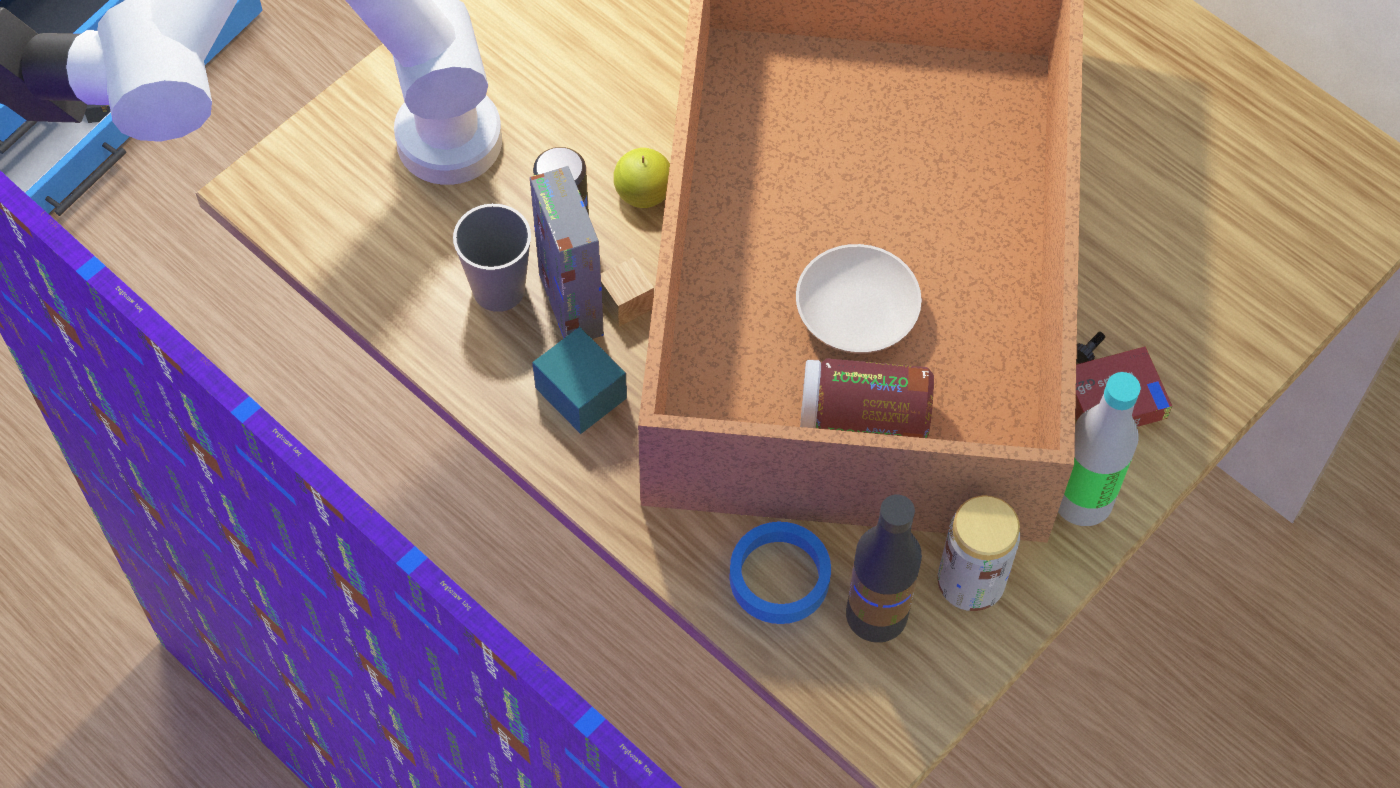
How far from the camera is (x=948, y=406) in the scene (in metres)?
2.32

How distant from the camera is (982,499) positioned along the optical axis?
2.12 metres

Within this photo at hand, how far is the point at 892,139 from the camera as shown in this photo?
2470 mm

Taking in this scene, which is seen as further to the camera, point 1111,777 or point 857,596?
point 1111,777

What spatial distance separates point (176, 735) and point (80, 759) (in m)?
0.12

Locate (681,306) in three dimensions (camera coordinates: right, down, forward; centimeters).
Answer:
(-1.9, -9.0, 236.8)

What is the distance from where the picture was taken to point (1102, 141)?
2475 mm

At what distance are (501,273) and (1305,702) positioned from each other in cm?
136.3

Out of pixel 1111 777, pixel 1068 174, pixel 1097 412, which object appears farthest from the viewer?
pixel 1111 777

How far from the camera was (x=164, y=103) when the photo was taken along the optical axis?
1.98 m

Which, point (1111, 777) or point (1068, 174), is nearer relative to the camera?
point (1068, 174)

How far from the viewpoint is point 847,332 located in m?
2.35

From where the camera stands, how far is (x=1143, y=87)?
250.9 cm

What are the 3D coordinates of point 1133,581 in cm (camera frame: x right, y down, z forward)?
(58.9, 25.5, 312.6)

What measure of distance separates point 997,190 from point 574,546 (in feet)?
3.13

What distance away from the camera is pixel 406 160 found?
242.8 cm

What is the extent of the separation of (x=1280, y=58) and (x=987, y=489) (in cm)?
69.2
